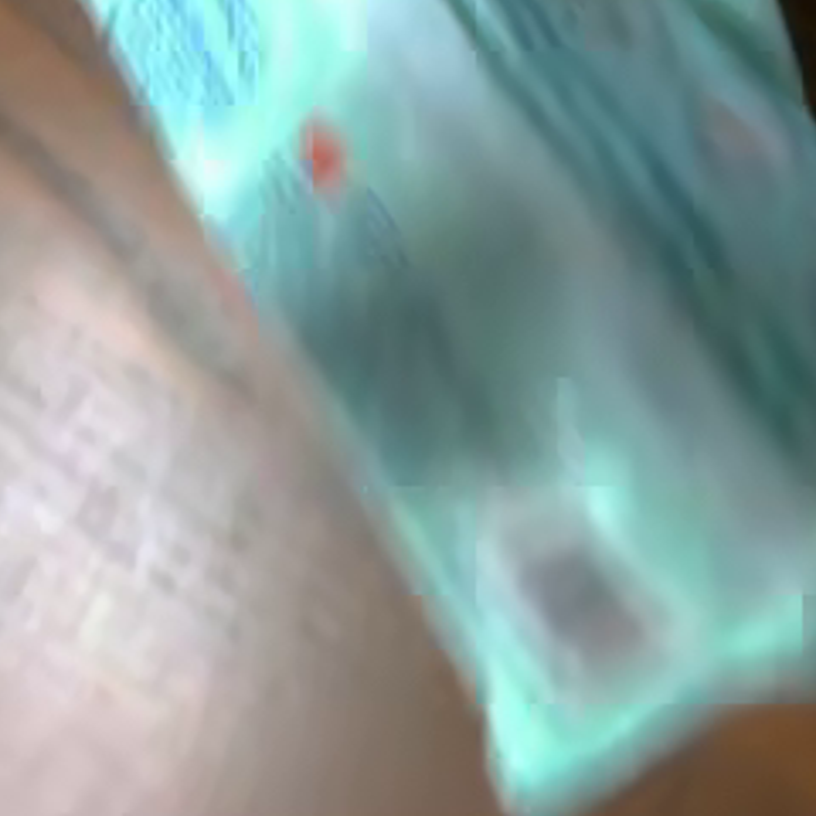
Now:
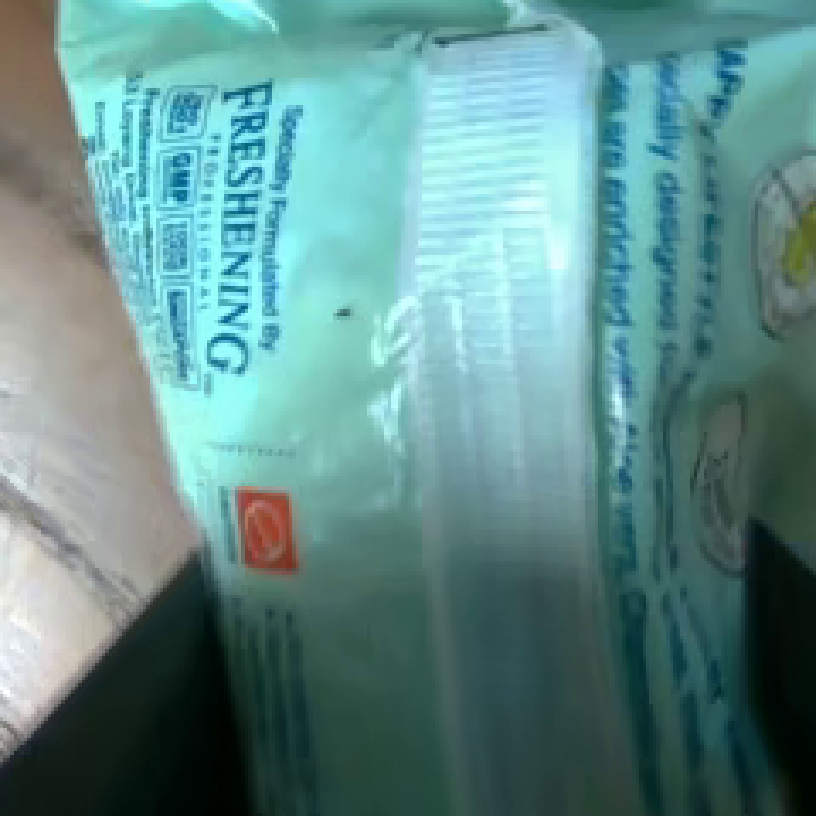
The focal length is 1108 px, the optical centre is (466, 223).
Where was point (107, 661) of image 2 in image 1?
on the gripper
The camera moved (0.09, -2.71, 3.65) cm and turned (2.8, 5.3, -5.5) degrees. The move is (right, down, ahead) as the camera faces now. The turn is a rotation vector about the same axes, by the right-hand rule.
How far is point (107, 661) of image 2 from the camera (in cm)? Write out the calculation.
In image 1: it moves with the camera, so can't triangulate
Depth ≈ 7.4 cm
